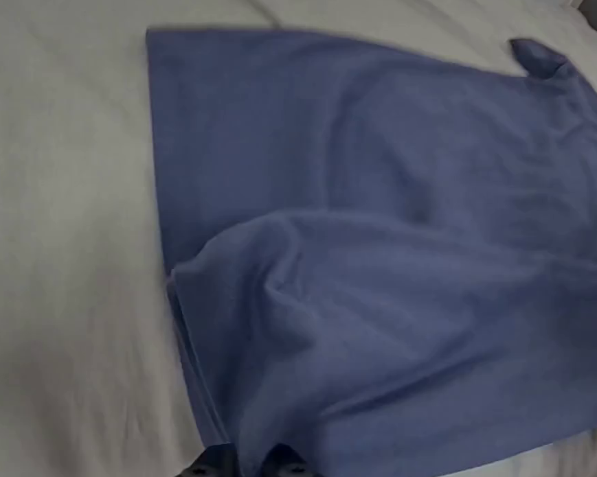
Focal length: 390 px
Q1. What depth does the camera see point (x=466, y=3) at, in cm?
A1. 53.4 centimetres.

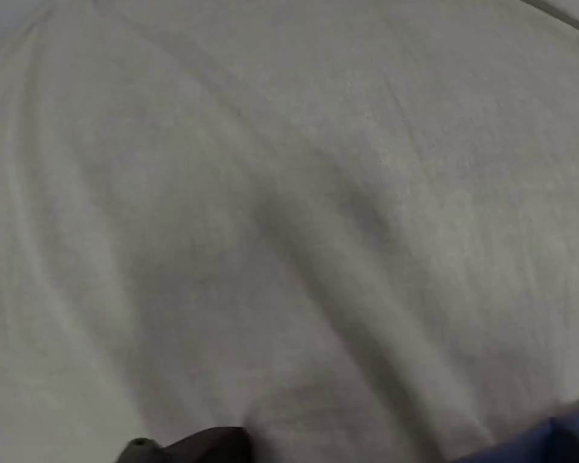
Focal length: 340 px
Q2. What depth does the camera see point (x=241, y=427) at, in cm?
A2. 9.4 centimetres.

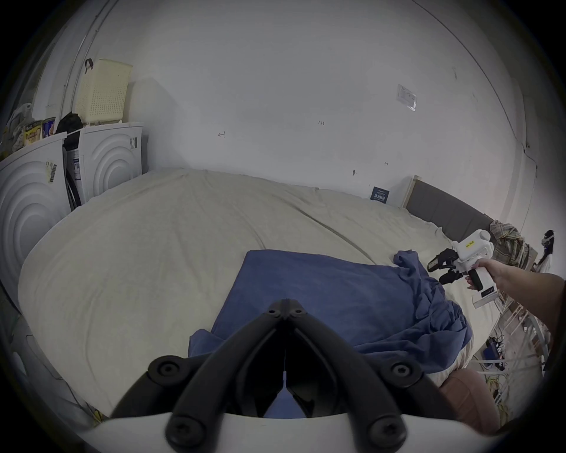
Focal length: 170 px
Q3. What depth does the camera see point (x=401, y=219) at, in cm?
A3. 89.7 centimetres.

